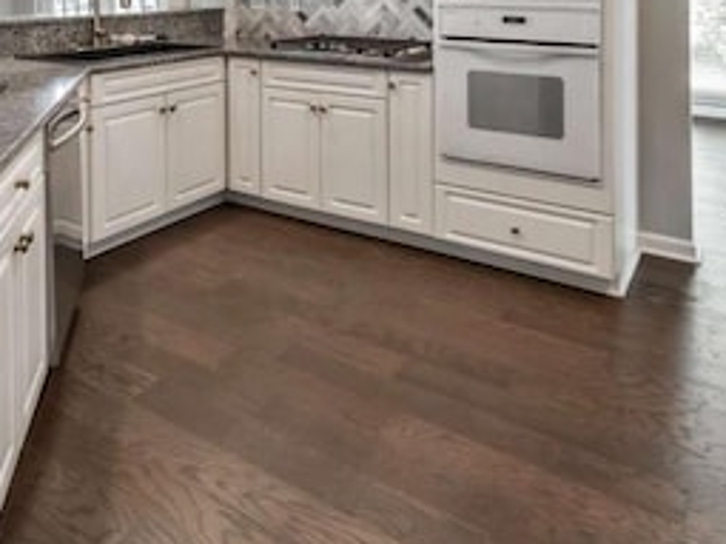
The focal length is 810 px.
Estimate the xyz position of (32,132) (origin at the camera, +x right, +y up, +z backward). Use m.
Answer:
(-0.86, 0.37, -2.04)

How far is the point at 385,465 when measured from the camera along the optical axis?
223cm

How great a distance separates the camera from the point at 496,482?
2.17 m

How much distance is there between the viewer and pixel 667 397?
2600mm

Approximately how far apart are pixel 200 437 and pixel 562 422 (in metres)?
1.03

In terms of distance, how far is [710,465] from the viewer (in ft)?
7.39

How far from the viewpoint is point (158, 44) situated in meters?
4.37

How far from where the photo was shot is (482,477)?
219 cm

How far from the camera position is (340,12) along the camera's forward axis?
4626 millimetres

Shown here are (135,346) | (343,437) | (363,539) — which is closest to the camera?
(363,539)

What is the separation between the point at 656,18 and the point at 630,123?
569 millimetres

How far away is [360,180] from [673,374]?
1.79 m

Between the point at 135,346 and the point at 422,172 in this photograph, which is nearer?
the point at 135,346

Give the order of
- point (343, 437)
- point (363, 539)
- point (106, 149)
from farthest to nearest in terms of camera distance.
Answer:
point (106, 149), point (343, 437), point (363, 539)

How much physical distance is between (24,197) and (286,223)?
228cm

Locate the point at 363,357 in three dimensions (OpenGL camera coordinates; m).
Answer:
(-0.01, -0.27, -2.84)

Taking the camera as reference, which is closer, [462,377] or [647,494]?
[647,494]

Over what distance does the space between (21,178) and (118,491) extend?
82cm

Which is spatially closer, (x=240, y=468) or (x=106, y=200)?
(x=240, y=468)

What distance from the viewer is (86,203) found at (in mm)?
3620

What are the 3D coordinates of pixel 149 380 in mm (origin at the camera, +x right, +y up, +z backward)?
(-684, -324, -2639)

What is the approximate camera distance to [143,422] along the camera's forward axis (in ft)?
7.86

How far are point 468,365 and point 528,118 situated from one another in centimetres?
119
